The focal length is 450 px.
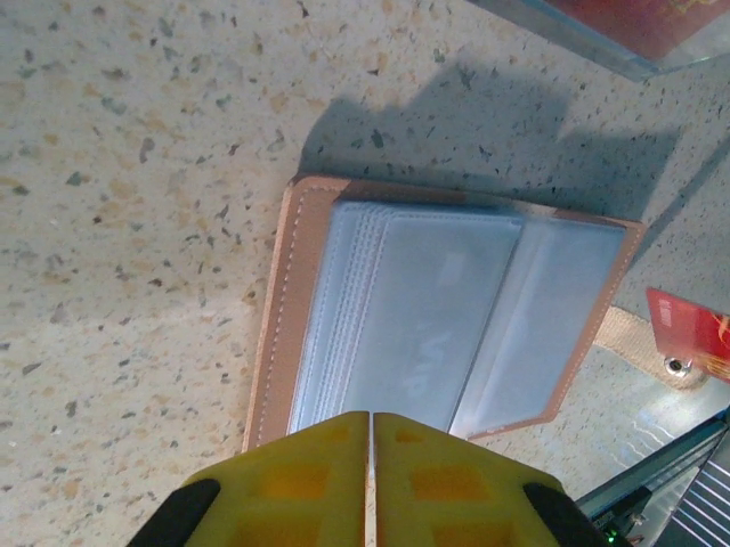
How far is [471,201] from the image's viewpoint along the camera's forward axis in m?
0.141

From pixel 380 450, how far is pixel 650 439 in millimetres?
435

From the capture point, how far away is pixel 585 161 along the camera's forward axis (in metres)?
0.166

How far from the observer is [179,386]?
0.374ft

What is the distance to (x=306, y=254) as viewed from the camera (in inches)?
4.31

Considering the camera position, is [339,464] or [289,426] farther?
[289,426]

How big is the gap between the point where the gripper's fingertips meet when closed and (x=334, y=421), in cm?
1.3

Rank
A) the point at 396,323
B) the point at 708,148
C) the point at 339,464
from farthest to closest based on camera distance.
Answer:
1. the point at 708,148
2. the point at 396,323
3. the point at 339,464

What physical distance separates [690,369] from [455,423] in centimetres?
10.0

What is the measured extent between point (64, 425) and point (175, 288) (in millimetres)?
41

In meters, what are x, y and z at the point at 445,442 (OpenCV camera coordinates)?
(0.014, 0.029, 0.075)

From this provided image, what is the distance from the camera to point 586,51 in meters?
0.139

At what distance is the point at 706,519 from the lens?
0.609 metres

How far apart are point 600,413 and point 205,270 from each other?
0.952 feet

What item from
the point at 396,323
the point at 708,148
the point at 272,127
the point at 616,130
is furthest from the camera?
the point at 708,148

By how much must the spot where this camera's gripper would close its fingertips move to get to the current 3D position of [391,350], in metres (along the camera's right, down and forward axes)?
(0.007, -0.011, 0.038)

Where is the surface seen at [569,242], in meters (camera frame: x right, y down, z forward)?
(0.075, -0.011, 0.161)

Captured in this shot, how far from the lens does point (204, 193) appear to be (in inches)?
3.81

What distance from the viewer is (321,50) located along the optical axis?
0.097 metres

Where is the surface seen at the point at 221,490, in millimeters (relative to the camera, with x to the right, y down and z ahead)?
(-20, 30, 61)

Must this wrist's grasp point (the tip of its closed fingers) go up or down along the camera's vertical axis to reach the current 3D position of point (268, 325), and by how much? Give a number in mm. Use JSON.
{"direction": "up", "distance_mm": 21}

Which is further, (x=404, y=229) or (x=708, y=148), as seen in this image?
(x=708, y=148)

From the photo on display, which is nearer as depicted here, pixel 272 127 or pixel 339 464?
pixel 339 464

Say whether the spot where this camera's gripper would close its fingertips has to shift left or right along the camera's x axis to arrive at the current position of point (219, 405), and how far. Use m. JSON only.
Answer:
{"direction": "left", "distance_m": 0.042}

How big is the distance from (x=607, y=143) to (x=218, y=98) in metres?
0.146

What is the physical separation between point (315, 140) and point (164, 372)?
0.223 feet

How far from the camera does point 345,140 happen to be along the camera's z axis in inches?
4.30
